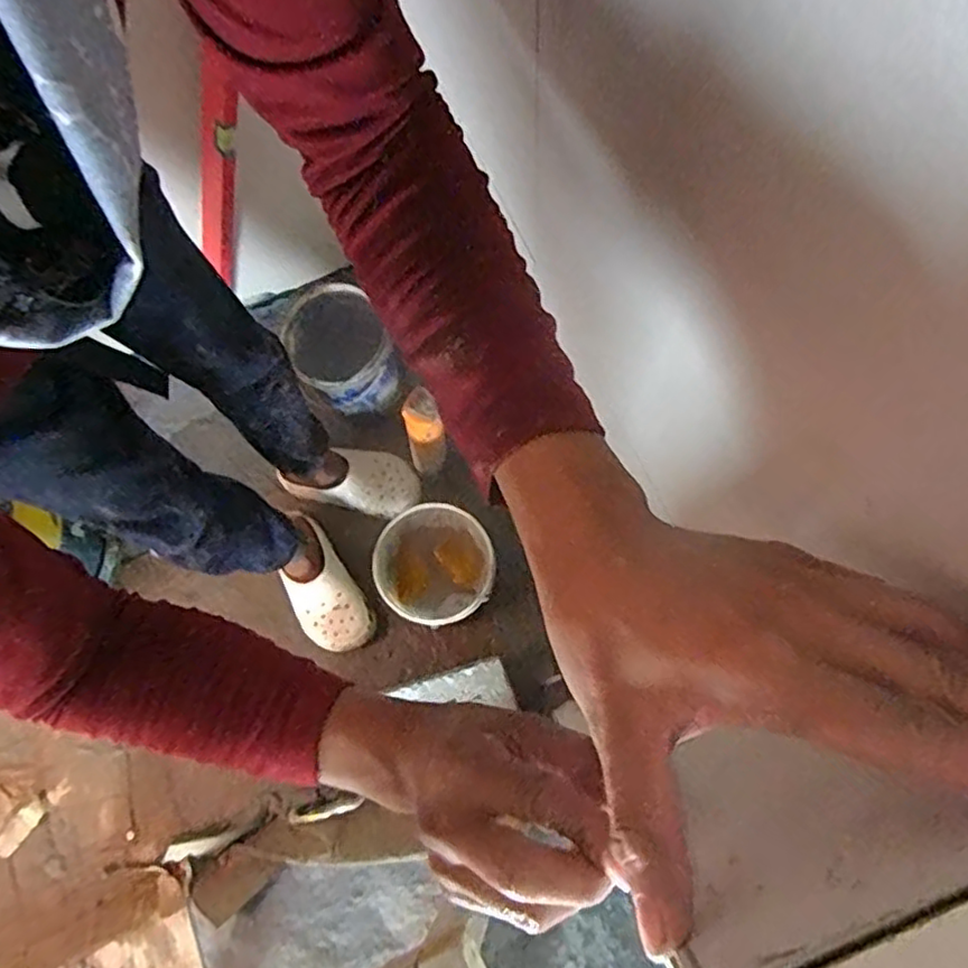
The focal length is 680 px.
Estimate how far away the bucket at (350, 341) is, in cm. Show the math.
Edge pixels: (313, 286), (383, 413)
Actual size: about 23.5 cm
Size in pixels = sqrt((383 - 313)^2 + (413 - 286)^2) = 145 px
Distance = focal length * actual size / size in pixels = 680 * 23.5 / 145 = 110.2 cm
